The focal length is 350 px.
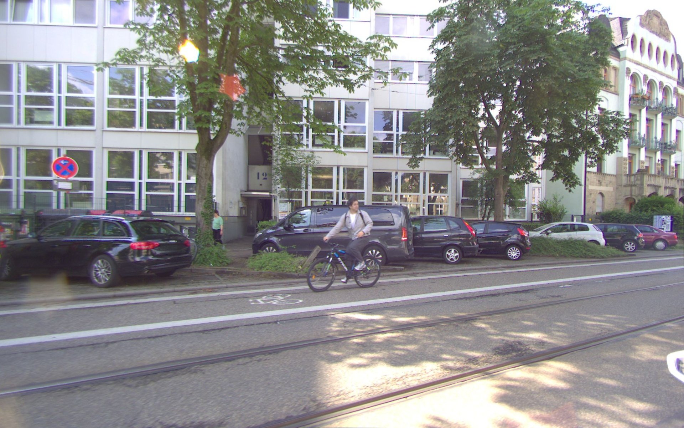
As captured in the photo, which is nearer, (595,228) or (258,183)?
(595,228)

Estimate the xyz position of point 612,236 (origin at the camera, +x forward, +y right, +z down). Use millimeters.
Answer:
(18484, 14095, 988)

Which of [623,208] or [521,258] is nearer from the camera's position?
[521,258]

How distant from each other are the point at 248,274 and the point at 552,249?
12949 mm

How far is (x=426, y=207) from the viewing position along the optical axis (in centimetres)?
2577

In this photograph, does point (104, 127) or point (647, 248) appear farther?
point (647, 248)

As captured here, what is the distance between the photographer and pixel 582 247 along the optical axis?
48.9 ft

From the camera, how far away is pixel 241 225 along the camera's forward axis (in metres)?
20.2

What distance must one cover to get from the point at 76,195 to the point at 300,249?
45.0 ft

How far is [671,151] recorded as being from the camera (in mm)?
37361

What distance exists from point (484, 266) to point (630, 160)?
3160cm

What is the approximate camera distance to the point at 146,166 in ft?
66.5

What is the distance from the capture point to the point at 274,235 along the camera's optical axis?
1115cm

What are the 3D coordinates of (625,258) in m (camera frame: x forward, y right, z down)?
(13.72, 11.00, 1.57)

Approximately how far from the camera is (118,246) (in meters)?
6.76

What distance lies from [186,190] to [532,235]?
16016mm

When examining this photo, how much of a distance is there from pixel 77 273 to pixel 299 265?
4.64 m

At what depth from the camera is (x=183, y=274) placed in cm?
845

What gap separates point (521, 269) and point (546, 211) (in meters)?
17.7

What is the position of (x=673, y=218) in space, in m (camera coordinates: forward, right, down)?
(24.16, 22.63, 0.09)

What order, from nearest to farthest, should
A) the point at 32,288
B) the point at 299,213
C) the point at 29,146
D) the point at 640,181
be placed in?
the point at 32,288 < the point at 299,213 < the point at 29,146 < the point at 640,181

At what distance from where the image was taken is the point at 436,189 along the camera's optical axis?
24.9m

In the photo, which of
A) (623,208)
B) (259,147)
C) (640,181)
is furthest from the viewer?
(640,181)
